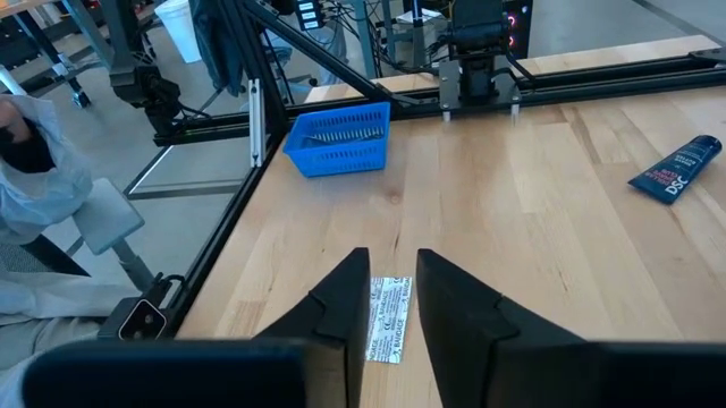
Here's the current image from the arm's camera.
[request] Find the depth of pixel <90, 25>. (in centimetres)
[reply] It's 337.1 centimetres away.
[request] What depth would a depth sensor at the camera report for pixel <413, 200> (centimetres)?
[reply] Roughly 48.2 centimetres from the viewpoint.
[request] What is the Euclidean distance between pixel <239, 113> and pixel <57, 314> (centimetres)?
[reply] About 45.1 centimetres apart.
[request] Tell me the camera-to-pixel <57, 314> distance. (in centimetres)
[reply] I'd estimate 54.7 centimetres.
